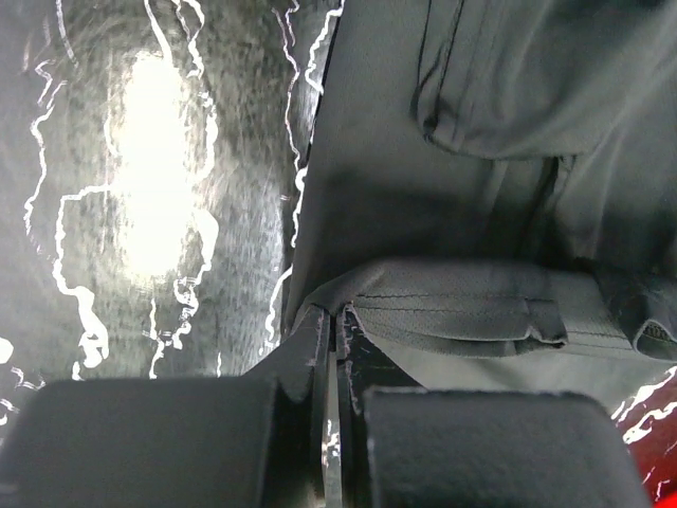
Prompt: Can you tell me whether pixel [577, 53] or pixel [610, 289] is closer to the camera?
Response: Pixel [577, 53]

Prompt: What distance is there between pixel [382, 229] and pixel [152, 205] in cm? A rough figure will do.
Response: Around 10 cm

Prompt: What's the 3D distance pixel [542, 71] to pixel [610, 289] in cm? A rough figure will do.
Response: Around 10 cm

